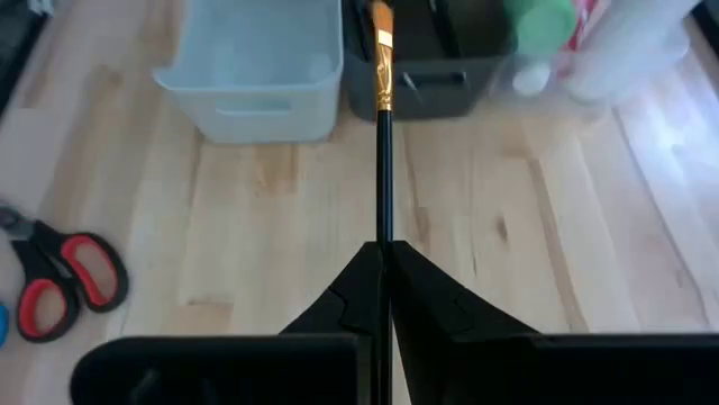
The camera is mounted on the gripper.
[request] Tell me the distance from the viewpoint to the spot at (x=464, y=308). Answer in centimeters.
[reply] 6.7 cm
[request] Find the real distance, not the image one, between the spot at (x=464, y=308) and the spot at (x=196, y=129). Answer in centimeters.
[reply] 33.0 cm
[request] How far away does the spot at (x=279, y=179) sit from the point where this was shot, in centimeters?
[reply] 32.0 cm
[request] How far off is the spot at (x=449, y=273) from whoever took this picture, in centimeters?
[reply] 29.0 cm
[request] Tell which is farther away: the spot at (x=211, y=137) or the spot at (x=467, y=46).
[reply] the spot at (x=467, y=46)
[request] Less than 20 cm between the lens and the spot at (x=196, y=129)? Reply YES or NO.
[reply] NO
[request] Give me the range from the camera to the spot at (x=101, y=113). Answer in centimeters.
[reply] 34.4 cm
